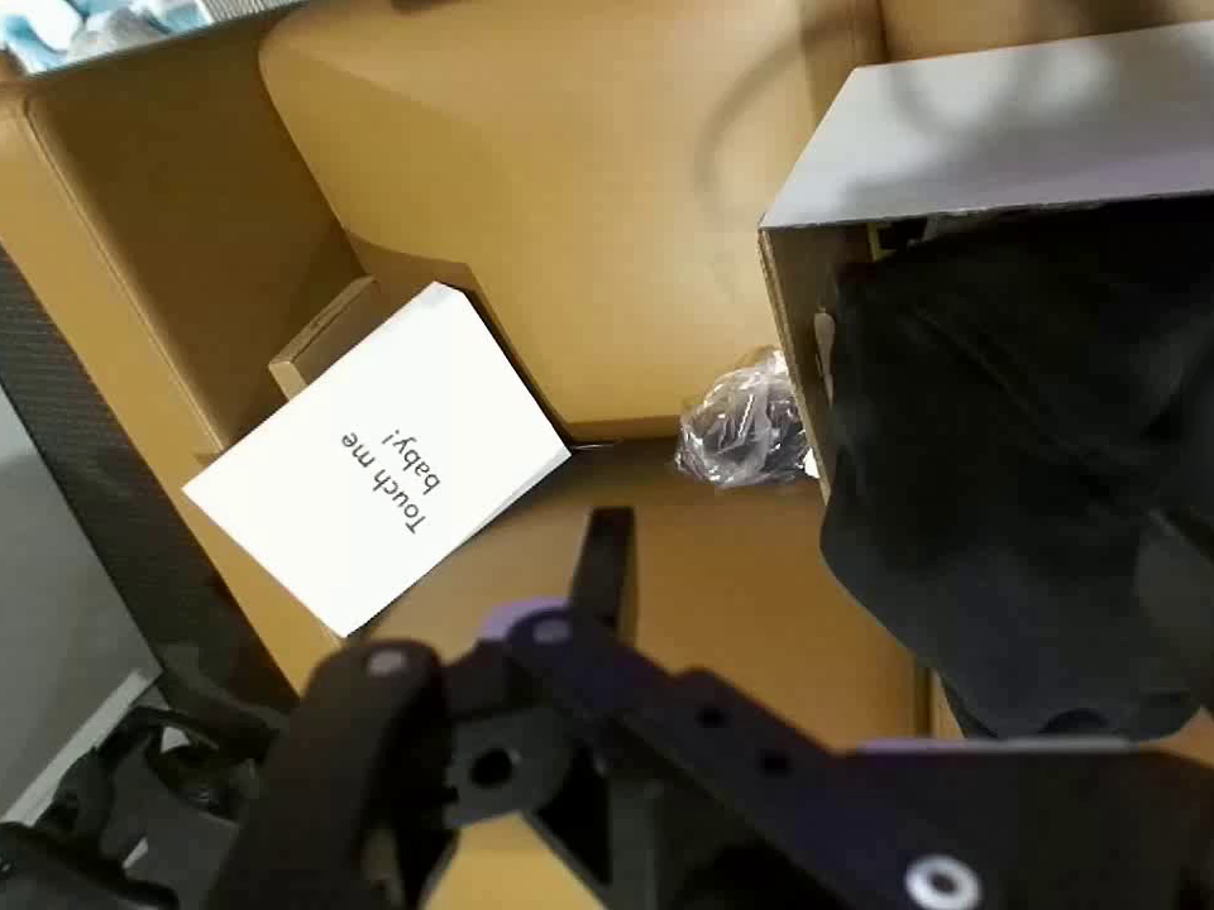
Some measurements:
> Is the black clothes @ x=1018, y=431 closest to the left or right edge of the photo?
right
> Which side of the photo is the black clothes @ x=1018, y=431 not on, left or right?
left
